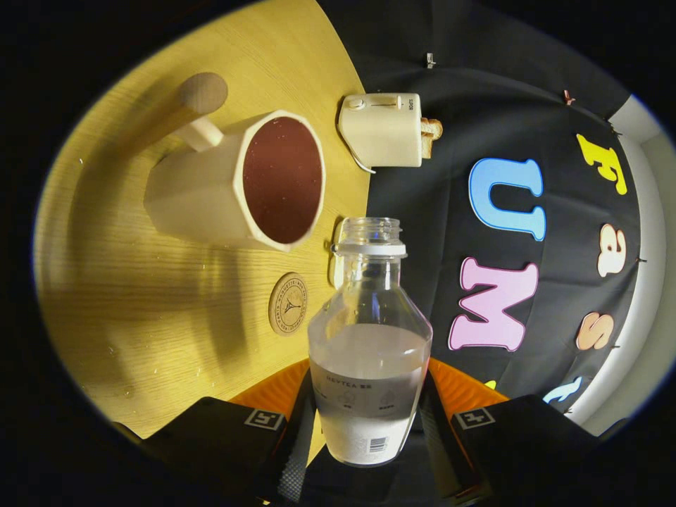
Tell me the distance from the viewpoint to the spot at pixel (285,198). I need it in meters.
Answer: 0.113 m.
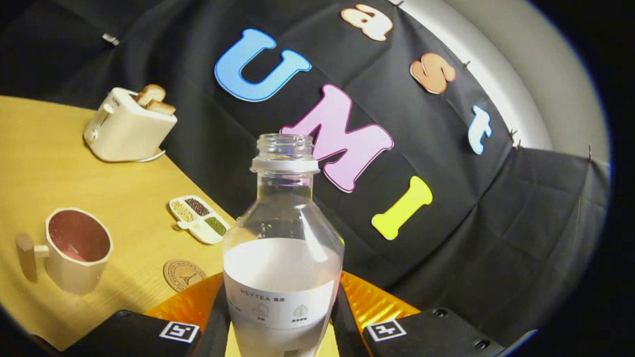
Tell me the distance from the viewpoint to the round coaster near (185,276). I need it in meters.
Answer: 0.281 m.
